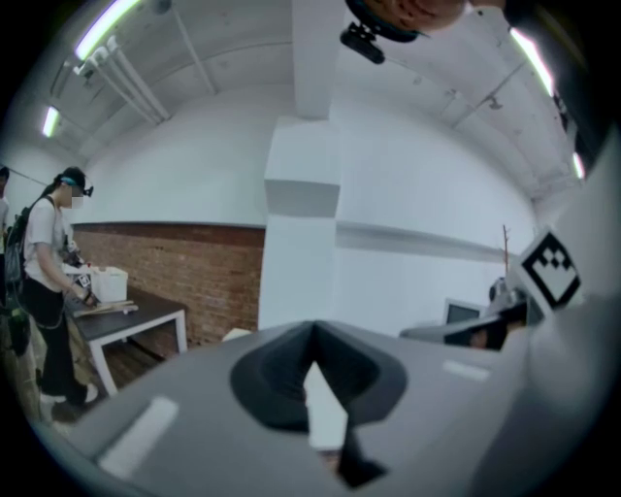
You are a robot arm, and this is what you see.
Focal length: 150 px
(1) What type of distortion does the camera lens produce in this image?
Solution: Wide-angle fisheye distortion
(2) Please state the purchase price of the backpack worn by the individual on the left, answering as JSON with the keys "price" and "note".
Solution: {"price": null, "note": "The price cannot be determined from the photo."}
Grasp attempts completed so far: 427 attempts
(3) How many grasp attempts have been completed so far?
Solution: 427 attempts
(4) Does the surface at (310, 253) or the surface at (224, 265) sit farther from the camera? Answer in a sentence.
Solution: The surface at (224, 265) is the farther one.
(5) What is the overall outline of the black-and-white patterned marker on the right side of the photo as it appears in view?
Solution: The marker appears as a tilted four-sided shape, similar to a diamond.
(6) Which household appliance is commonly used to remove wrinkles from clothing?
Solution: A clothes iron
